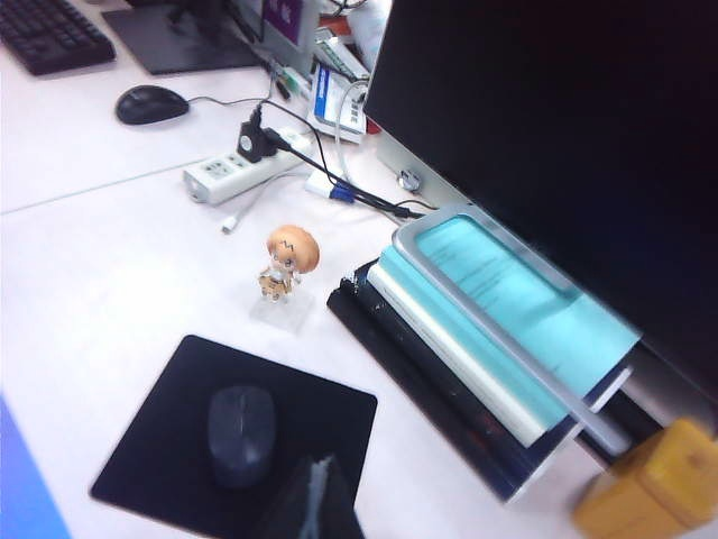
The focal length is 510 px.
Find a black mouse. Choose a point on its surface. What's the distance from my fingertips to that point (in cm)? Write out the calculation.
Where the fingertips would meet: at (317, 466), depth ≈ 9.6 cm
Black mouse: at (148, 103), depth ≈ 78.2 cm
Ahead = object depth − fingertip depth = 78.2 − 9.6 = 68.6 cm
Right of the fingertips ≈ -32.2 cm
Down from the fingertips ≈ -28.7 cm
Straight-line distance = √(ahead² + right² + down²) = √(68.6² + (-32.2)² + (-28.7)²) = 81.0 cm
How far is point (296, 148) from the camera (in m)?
0.793
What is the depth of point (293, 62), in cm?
94.7
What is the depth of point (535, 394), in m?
0.495
